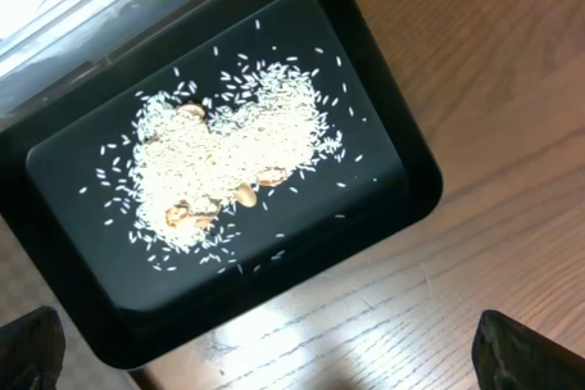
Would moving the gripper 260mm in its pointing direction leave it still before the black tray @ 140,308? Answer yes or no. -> no
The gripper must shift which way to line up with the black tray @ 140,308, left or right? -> left
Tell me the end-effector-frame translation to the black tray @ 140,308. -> left 99mm, down 150mm, forward 190mm
